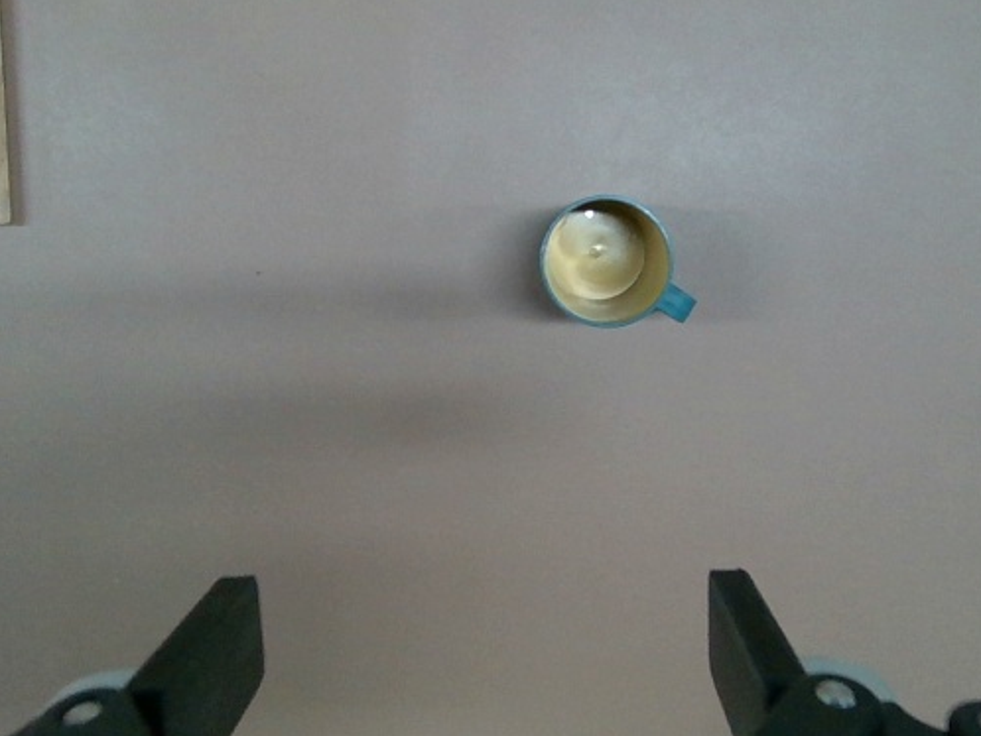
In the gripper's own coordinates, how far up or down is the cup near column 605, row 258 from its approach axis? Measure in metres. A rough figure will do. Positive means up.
0.05

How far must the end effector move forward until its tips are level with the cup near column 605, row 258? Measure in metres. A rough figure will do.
0.41

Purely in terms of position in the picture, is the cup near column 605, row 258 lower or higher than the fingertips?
higher

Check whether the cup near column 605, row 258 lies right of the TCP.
yes

